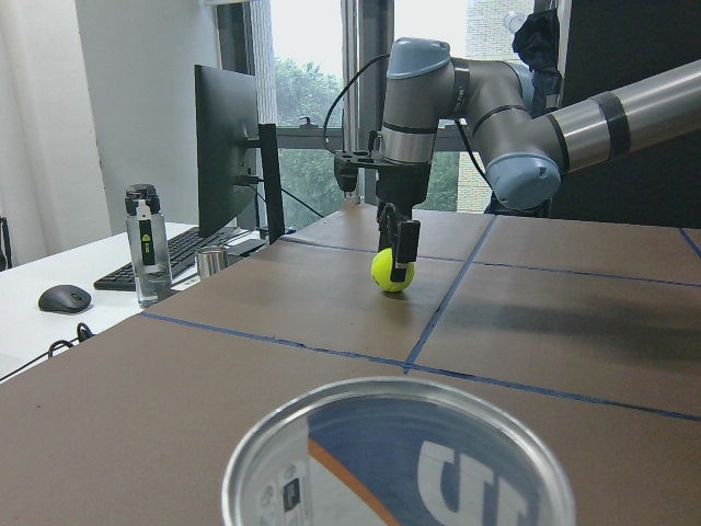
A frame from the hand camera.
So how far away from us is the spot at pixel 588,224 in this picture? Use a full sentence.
From the look of it, the spot at pixel 588,224 is 47 inches from the camera.
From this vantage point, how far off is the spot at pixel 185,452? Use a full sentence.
The spot at pixel 185,452 appears at a camera distance of 17 inches.
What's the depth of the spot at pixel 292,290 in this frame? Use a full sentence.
From where the picture was taken, the spot at pixel 292,290 is about 32 inches away.
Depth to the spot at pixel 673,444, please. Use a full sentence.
The camera is separated from the spot at pixel 673,444 by 17 inches.
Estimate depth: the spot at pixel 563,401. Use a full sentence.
The distance from the camera to the spot at pixel 563,401 is 20 inches.
